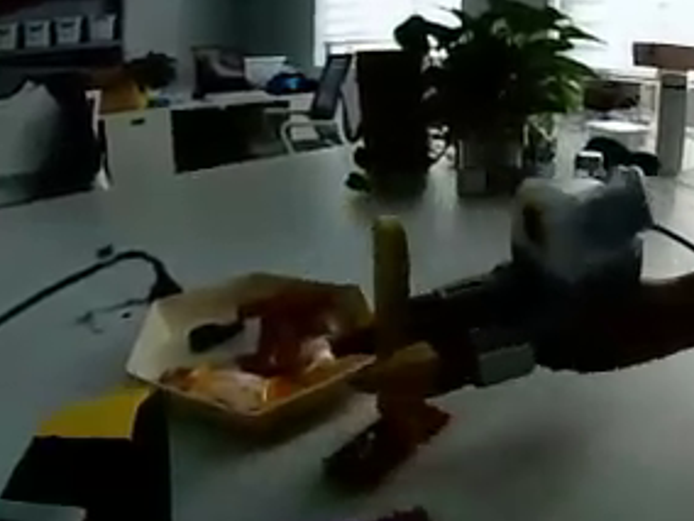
Depth to the surface at column 164, row 67, please.
a. 447.1 inches
b. 220.7 inches
c. 108.9 inches
d. 906.0 inches
Answer:
c.
Could you check which is nearer to the camera, the surface at column 502, row 182 or the surface at column 370, row 20?
a. the surface at column 370, row 20
b. the surface at column 502, row 182
Answer:
b.
Out of the surface at column 172, row 348 and the surface at column 211, row 69, which one is the farther away?
a. the surface at column 172, row 348
b. the surface at column 211, row 69
Answer:
b.
How far from the camera would you say the surface at column 631, row 299 is?
a. 20.2 inches
b. 11.1 inches
c. 36.6 inches
Answer:
b.
what depth is the surface at column 133, row 199 at
a. 70.2 inches
b. 35.9 inches
Answer:
b.
If you stretched a string from the surface at column 172, row 348 straight to the surface at column 502, row 182, how long would it be?
a. 51.4 inches
b. 24.6 inches
Answer:
b.
how far the surface at column 631, row 299 from the surface at column 211, row 69
a. 126.8 inches
b. 83.2 inches
c. 193.4 inches
Answer:
a.
